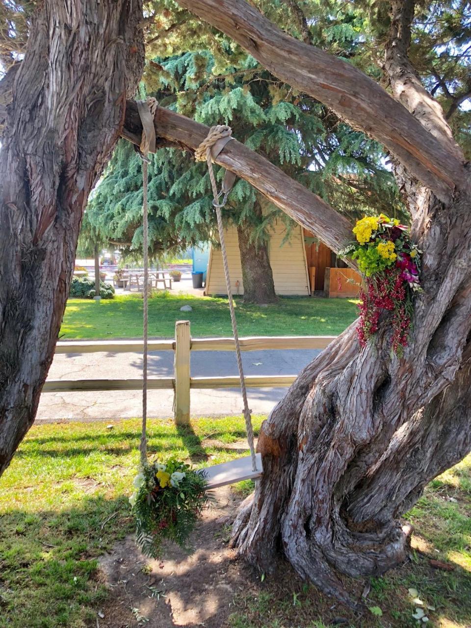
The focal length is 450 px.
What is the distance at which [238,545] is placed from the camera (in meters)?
3.00

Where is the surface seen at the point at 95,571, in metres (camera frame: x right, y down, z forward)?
(-0.89, 1.63, 2.82)

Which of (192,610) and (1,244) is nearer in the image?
(1,244)

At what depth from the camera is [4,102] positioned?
243 cm

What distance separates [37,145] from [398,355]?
6.81 ft

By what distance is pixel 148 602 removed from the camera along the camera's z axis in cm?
261

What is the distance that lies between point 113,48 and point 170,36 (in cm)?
286

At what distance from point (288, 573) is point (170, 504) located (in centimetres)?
101

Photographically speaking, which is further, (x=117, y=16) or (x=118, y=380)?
(x=118, y=380)

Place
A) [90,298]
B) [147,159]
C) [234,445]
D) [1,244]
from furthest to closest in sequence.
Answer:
1. [90,298]
2. [234,445]
3. [147,159]
4. [1,244]

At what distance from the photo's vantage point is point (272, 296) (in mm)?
14609

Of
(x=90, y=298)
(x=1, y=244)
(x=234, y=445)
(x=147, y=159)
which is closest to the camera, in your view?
(x=1, y=244)

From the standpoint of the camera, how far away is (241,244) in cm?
1404

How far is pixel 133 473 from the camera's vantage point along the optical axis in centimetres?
405

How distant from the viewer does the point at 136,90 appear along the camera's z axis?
8.53 ft

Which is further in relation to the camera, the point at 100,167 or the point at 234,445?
the point at 234,445

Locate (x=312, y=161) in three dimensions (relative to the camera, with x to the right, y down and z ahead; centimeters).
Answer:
(200, -397, 1160)

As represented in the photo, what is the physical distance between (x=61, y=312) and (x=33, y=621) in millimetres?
1691

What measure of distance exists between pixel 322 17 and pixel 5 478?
228 inches

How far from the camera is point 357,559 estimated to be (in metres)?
2.79

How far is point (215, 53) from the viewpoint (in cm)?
481

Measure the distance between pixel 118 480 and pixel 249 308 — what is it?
32.8 feet

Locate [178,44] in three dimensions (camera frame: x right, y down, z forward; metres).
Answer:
(-0.60, -2.83, 4.68)
